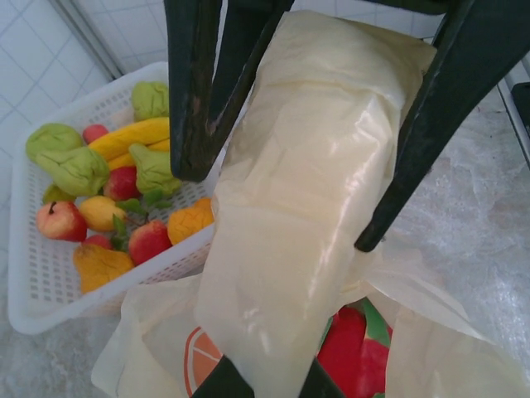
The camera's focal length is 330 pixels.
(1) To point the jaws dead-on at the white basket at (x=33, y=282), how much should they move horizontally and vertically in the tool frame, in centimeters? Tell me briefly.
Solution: You'd move 25.4 centimeters left and 16.8 centimeters down.
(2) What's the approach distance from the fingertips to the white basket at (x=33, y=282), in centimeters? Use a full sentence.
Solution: Ignoring sideways offset, the white basket at (x=33, y=282) is ahead of the fingertips along the tool axis by 19.9 centimeters.
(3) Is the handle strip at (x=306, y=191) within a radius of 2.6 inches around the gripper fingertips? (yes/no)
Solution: yes
